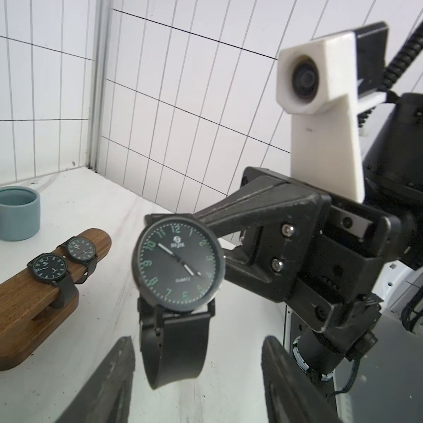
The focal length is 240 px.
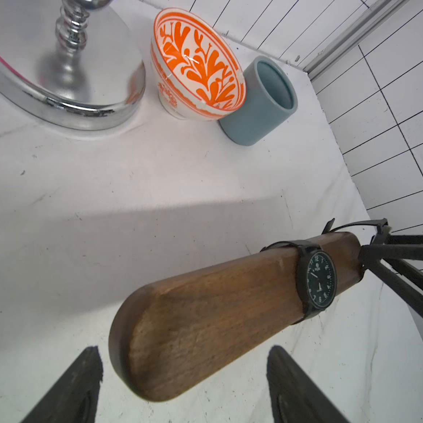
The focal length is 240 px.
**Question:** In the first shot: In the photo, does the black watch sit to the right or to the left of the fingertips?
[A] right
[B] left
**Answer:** B

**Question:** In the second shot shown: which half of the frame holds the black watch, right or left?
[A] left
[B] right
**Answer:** B

